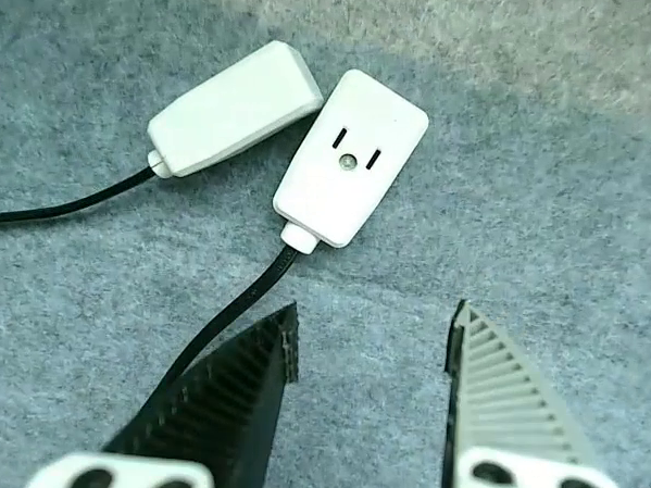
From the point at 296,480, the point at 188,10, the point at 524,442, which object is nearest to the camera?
the point at 524,442

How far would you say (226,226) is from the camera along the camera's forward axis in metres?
0.183

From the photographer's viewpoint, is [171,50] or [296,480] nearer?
[171,50]

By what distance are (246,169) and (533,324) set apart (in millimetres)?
121

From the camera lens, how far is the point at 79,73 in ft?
0.575

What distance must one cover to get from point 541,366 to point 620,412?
0.036 m

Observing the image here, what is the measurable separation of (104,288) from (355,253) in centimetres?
9.9

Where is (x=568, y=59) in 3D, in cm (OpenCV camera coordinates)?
(8.0, -6.1, 16.3)

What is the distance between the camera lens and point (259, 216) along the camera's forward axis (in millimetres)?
182

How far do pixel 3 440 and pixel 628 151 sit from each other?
27.4 centimetres

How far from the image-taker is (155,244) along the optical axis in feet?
0.612

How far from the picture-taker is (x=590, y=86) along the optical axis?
0.539 ft

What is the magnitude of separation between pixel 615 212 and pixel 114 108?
0.593 feet

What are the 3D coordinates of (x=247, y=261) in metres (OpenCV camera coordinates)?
(-0.030, 0.007, 0.186)

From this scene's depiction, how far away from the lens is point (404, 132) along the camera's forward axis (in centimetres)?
15.2

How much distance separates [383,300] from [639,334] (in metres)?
0.095

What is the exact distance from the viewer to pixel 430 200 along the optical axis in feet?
0.578

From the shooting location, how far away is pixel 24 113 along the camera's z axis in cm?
18.0

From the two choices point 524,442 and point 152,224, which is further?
point 152,224

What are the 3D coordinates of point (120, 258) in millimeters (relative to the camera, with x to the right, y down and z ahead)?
(-79, 5, 189)

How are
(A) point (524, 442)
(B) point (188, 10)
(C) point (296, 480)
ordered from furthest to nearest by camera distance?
(C) point (296, 480), (B) point (188, 10), (A) point (524, 442)

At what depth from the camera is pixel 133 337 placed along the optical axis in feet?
0.643

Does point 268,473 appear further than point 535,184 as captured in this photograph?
Yes
